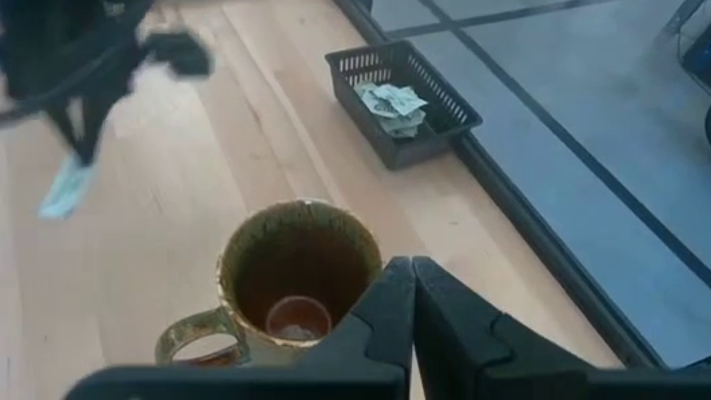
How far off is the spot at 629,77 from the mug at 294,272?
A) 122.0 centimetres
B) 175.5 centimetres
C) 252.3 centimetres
C
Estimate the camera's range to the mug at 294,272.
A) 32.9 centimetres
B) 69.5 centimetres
A
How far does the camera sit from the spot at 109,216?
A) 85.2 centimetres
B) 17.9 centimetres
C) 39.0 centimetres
C
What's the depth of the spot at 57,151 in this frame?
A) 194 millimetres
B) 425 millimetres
B
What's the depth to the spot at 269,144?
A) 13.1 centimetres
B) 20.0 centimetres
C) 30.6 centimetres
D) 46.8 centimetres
D
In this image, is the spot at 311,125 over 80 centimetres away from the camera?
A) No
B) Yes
A
